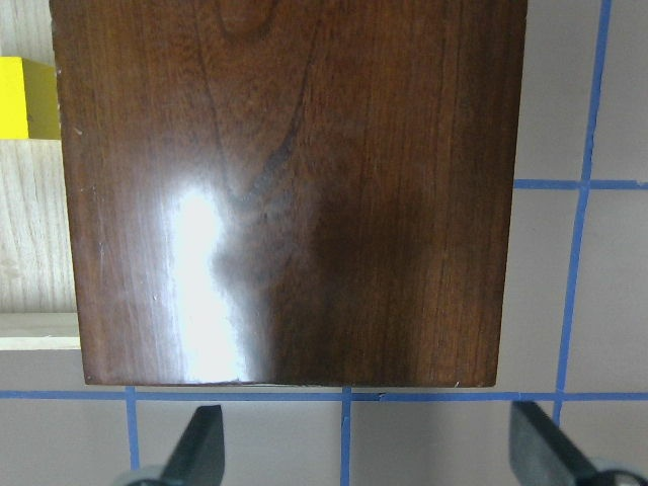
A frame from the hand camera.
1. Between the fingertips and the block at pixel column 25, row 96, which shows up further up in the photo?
The block at pixel column 25, row 96.
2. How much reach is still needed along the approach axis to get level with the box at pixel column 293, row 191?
0.119 metres.
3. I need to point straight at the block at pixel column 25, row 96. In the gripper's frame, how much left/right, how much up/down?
0.203 metres left, 0.135 metres up.
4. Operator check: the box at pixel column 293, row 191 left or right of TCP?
Left.
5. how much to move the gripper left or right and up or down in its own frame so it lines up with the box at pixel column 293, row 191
0.033 metres left, 0.075 metres up.
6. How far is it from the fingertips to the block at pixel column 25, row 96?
0.286 metres.
